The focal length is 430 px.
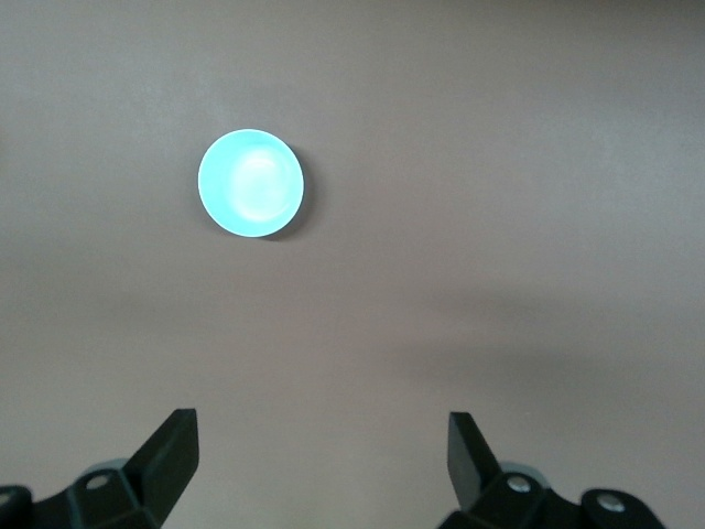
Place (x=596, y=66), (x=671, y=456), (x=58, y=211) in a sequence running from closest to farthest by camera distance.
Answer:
1. (x=596, y=66)
2. (x=58, y=211)
3. (x=671, y=456)

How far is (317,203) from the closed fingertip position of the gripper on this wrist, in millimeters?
389

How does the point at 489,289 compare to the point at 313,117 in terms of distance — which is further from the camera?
the point at 489,289

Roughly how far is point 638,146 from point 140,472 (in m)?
0.59

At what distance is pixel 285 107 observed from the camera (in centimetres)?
50.5

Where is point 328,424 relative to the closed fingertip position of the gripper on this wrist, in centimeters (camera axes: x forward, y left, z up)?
(41.9, 2.5, -15.7)

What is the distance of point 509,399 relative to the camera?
57.0cm

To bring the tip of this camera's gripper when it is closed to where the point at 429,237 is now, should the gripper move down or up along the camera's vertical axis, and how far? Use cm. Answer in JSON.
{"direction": "up", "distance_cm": 9.5}

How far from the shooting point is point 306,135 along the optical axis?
51.1 cm

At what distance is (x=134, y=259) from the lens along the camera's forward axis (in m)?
0.54

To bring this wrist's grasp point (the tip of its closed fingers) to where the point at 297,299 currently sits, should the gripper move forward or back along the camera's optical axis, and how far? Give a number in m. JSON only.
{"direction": "forward", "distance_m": 0.386}

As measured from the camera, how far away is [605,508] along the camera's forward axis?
0.308 ft

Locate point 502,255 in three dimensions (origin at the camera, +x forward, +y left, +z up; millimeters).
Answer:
(534, -185, 14)

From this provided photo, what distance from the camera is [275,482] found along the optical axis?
60.1cm

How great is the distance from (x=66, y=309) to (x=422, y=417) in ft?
1.62

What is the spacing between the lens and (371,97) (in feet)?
1.65

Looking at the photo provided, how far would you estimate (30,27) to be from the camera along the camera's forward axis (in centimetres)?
49.3

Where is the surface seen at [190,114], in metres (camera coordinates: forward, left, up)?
(0.509, 0.198, 0.183)

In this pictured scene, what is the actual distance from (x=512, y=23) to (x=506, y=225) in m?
0.23

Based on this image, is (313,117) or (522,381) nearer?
(313,117)

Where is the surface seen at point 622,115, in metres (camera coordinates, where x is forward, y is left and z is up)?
(0.500, -0.317, 0.179)

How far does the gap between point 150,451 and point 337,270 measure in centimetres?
42.5

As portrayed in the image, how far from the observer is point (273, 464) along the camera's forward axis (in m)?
0.60

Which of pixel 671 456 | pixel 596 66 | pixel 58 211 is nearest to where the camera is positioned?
pixel 596 66

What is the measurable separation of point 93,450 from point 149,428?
9.1 centimetres

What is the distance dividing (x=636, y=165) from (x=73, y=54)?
2.246ft

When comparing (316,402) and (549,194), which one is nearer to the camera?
(549,194)
